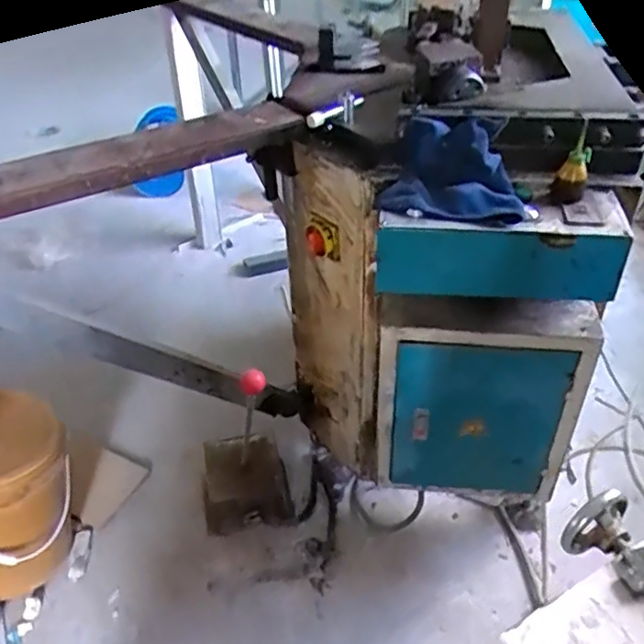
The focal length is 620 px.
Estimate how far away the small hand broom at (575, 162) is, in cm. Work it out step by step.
Edges: (587, 120), (554, 201)
Real size ≈ 13.0 cm
Size in the image = √((587 - 554)² + (201 - 120)²) = 87 px
Distance from the camera = focal length × real size / size in the image = 620 × 13.0 / 87 = 92.6 cm
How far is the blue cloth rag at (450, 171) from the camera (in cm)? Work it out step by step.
Edges: (375, 205), (524, 205)
Real size ≈ 22.4 cm
Size in the image = 524 - 375 = 149 px
Distance from the camera = focal length × real size / size in the image = 620 × 22.4 / 149 = 93.2 cm
